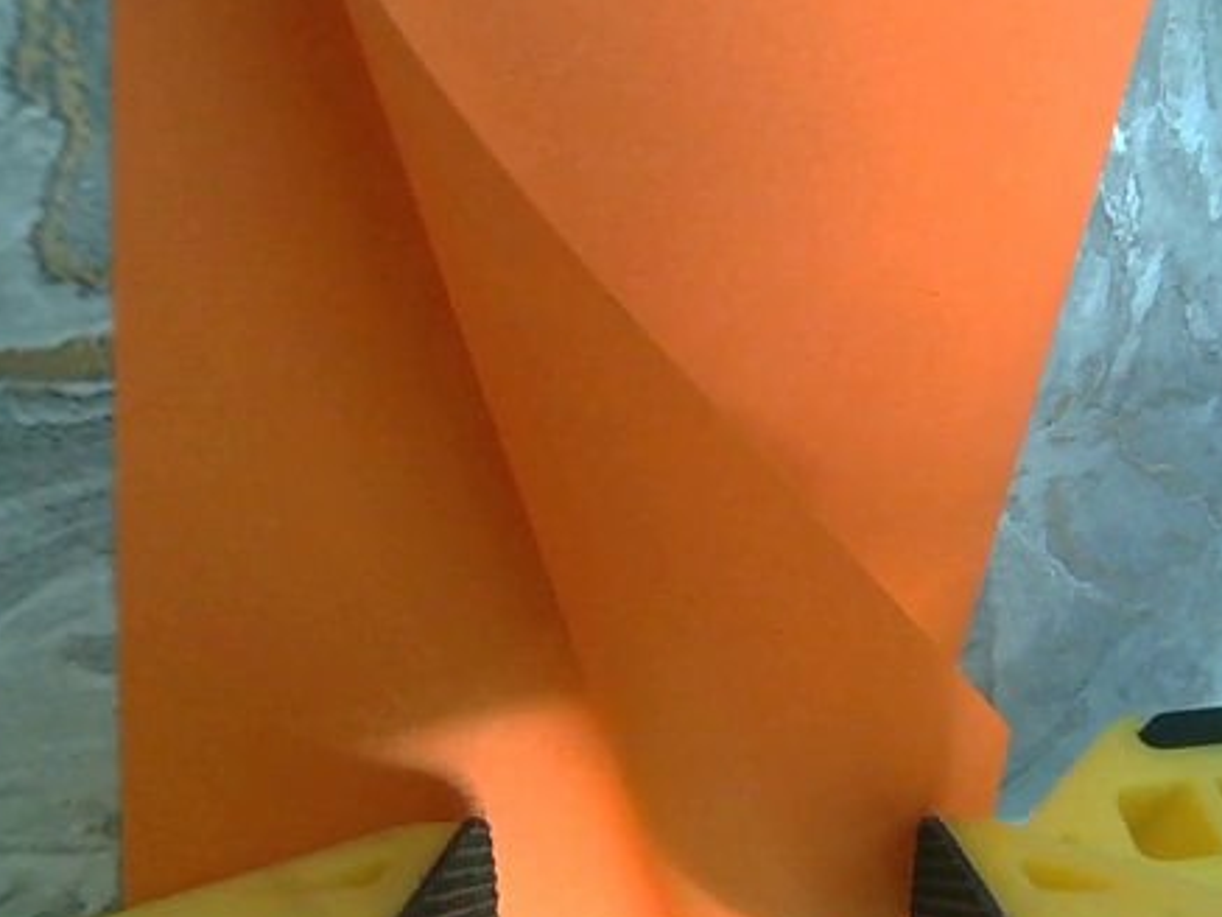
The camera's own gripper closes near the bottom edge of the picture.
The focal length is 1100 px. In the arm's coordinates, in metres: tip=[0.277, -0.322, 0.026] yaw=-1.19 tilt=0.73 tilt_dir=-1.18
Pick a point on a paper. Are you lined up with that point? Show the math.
Paper: pixel (611, 157)
Spot straight below the gripper: (664, 848)
Error right in the image ≈ 0.002 m
Error up in the image ≈ 0.058 m
Image right, in the arm's axes = (cos(yaw), sin(yaw)) = (cos(-1.19), sin(-1.19)) = (0.372, -0.928)
Image up, in the arm's axes = (-sin(yaw), cos(yaw)) = (0.928, 0.372)
Move = error right × image right + error up × image up = 0.002 × (0.372, -0.928) + 0.058 × (0.928, 0.372) = (0.055, 0.020) m
Goal = tip + move = (0.277, -0.322) + (0.055, 0.020) = (0.332, -0.302) m
Distance to move = √(0.055² + 0.020²) = 0.059 m
Lined up (within 0.02 m)? 0.059 ≥ 0.02, so no
